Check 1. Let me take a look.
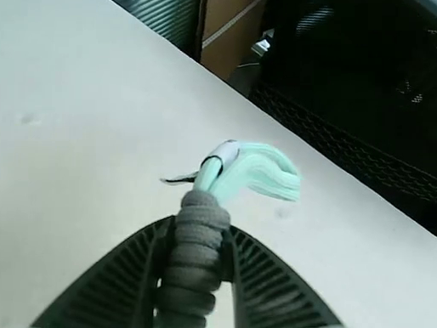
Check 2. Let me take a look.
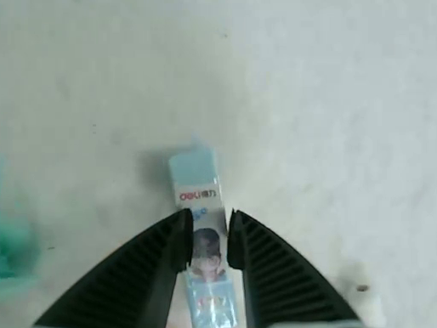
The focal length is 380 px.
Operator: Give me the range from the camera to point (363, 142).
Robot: 15.3 centimeters
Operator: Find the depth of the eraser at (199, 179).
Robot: 14.4 centimeters
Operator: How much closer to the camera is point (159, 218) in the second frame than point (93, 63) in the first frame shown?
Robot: 29.8 centimeters
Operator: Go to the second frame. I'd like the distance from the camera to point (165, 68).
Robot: 14.3 centimeters
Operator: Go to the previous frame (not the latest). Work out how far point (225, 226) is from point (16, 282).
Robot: 25.4 centimeters
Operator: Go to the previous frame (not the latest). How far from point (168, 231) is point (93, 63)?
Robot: 37.4 centimeters
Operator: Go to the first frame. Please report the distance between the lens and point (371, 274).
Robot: 39.0 centimeters
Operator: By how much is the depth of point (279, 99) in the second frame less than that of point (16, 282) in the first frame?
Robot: 15.7 centimeters
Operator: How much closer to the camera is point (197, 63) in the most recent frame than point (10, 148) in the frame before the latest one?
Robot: 22.3 centimeters
